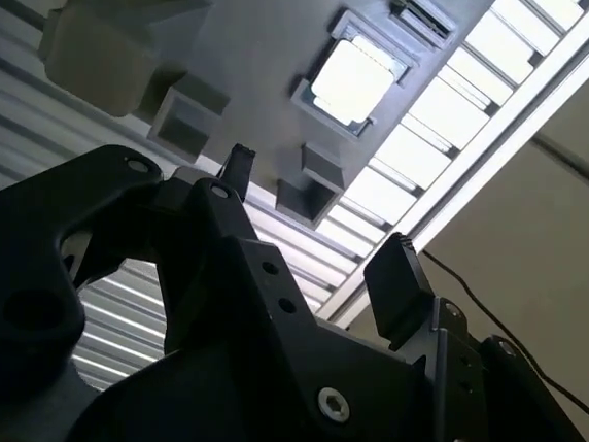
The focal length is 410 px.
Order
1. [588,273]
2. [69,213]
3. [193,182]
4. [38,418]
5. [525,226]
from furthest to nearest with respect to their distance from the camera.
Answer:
[588,273] → [525,226] → [193,182] → [69,213] → [38,418]

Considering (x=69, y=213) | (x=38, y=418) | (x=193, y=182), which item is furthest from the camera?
(x=193, y=182)

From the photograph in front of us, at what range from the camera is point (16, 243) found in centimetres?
6.6

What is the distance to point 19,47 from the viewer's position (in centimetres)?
26.8

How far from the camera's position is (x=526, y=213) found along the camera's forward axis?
1296 millimetres

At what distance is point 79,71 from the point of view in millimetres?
136

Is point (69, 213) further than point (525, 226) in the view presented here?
No

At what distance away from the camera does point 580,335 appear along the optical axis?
1595mm

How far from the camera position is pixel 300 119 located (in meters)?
0.284

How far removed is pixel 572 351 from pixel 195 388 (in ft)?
6.700

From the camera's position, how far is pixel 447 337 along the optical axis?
0.317 feet

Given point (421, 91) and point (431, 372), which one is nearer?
point (431, 372)

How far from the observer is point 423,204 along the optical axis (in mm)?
327

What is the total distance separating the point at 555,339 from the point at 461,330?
1.866 metres

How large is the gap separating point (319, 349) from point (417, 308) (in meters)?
0.060

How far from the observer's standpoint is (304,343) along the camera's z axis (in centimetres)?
7.0

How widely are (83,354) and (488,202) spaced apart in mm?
1210

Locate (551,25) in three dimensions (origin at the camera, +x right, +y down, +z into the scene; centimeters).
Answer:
(16.7, -12.7, 25.7)

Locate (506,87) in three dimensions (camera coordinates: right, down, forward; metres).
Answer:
(0.148, -0.094, 0.278)

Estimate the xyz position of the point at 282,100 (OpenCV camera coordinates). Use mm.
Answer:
(-8, -82, 278)

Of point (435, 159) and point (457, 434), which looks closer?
point (457, 434)

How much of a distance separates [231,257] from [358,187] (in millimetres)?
244

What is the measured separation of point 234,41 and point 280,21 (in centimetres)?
3.2
